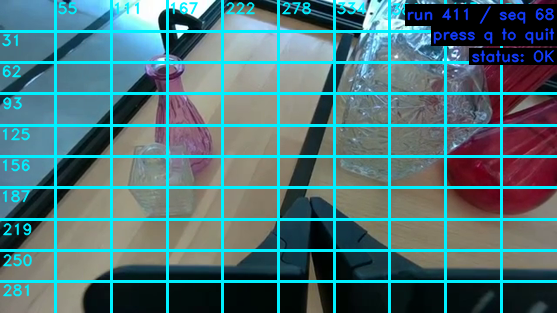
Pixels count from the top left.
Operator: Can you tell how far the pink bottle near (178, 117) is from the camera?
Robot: 300mm.
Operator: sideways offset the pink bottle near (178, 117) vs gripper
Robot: Left by 120mm.
